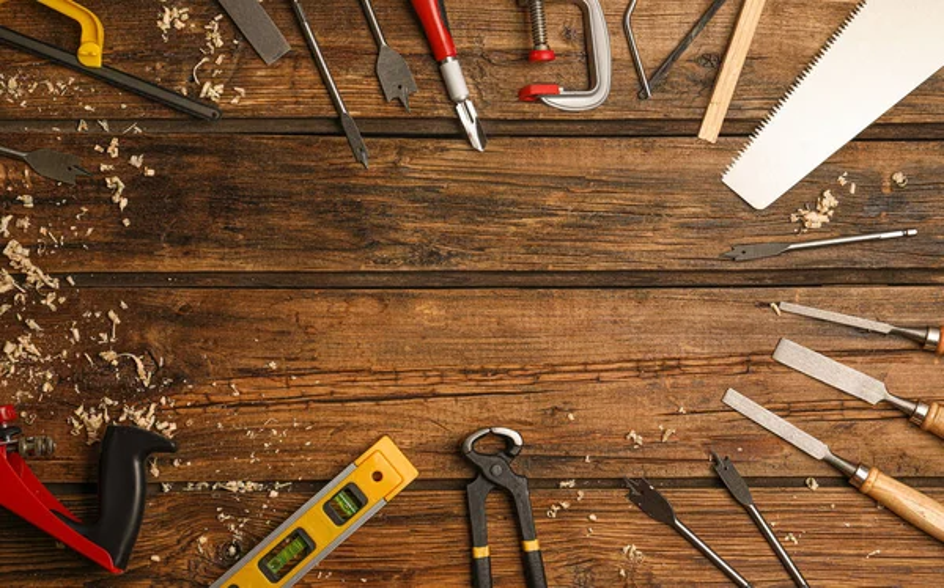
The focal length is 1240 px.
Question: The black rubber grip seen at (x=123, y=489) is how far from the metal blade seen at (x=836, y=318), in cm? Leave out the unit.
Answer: 56.2

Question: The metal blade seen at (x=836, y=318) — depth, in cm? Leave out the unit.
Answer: 97.0

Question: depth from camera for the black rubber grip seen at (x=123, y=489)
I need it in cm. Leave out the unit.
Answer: 92.4

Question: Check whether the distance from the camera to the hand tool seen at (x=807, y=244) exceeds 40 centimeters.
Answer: yes

